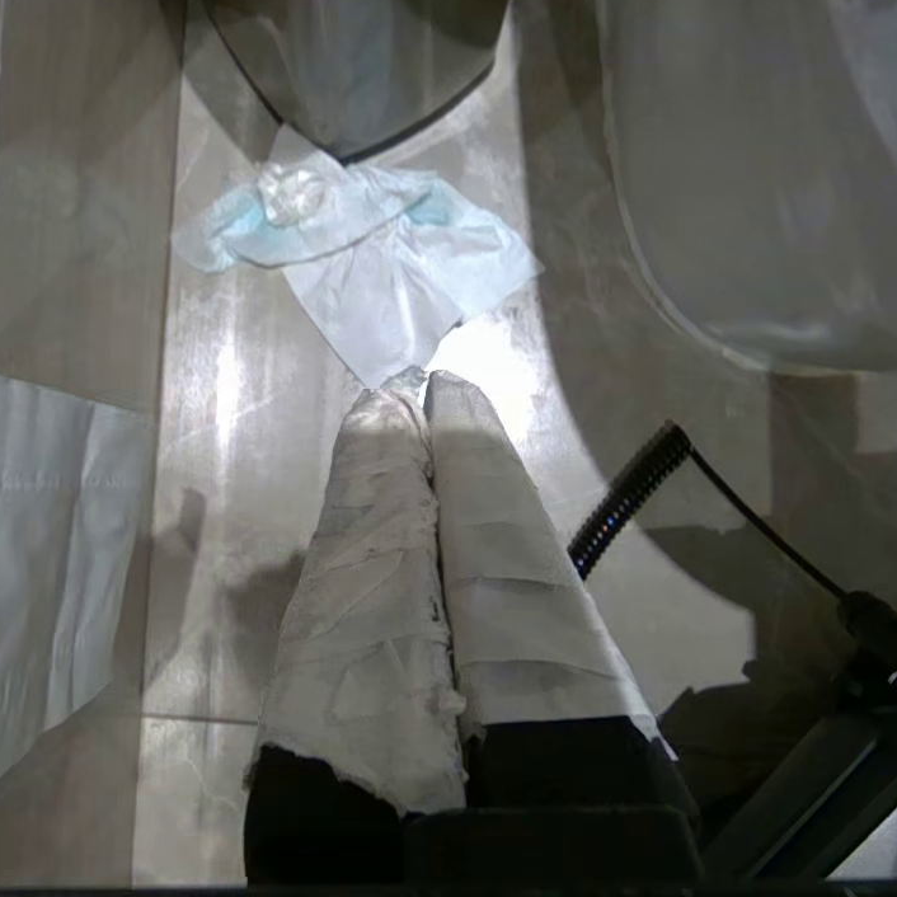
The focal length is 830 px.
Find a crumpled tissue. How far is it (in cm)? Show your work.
Location: (365, 262)
Edge pixels: (312, 320), (416, 171)
Size in the image = √((416 − 312)² + (320 − 171)²) = 182 px
True size ≈ 14.1 cm
Depth = focal length × true size ÷ size in the image = 830 × 14.1 ÷ 182 = 64.3 cm
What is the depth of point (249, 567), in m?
0.624
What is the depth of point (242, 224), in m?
0.641
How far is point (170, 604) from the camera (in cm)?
62.3
